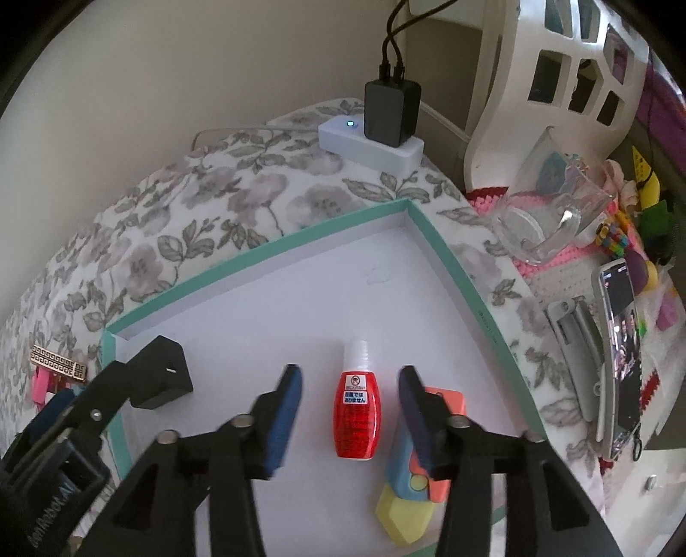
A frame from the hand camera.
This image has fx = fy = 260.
- What would the coordinates of the red bottle be in the camera's reference frame (x forward, y left, z up), in centimetres?
= [14.1, -0.6, -5.6]
- From the gripper camera's point of view, where exactly is the black plug-in charger? Please answer with x, y, z in centimetres using the axes x forward, y left, z up.
= [18.0, -3.8, 17.6]
- pos of the white power strip relative to cam, x forward, y left, z up, in centimetres
= [24.3, 0.6, 17.7]
